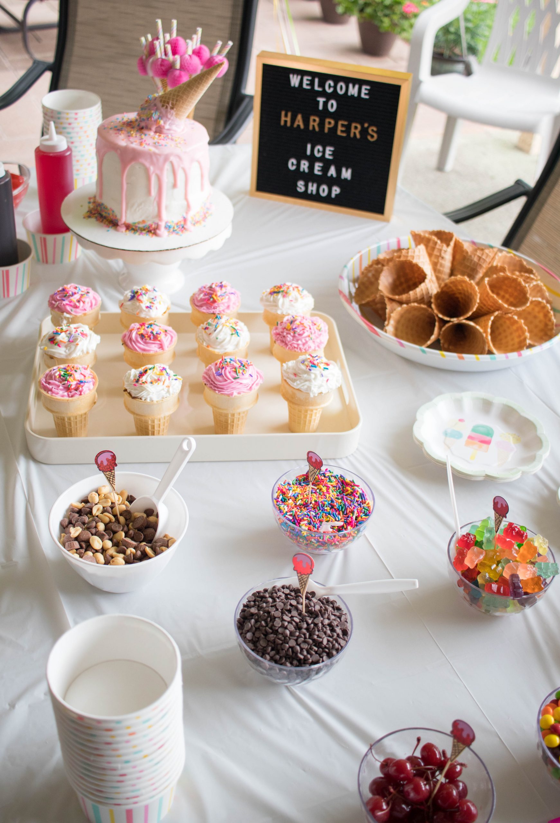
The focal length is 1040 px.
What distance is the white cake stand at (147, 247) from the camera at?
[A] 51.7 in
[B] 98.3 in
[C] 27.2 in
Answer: [A]
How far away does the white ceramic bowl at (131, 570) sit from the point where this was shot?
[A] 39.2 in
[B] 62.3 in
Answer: [A]
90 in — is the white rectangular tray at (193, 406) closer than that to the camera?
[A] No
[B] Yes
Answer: [B]
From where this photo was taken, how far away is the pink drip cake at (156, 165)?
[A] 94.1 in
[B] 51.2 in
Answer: [B]
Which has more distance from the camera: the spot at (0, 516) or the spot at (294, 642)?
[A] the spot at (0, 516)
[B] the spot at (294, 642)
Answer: [A]
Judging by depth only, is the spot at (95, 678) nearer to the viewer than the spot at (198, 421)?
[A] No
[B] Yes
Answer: [B]
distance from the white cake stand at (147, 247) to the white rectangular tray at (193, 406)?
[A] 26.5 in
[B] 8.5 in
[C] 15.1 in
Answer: [B]
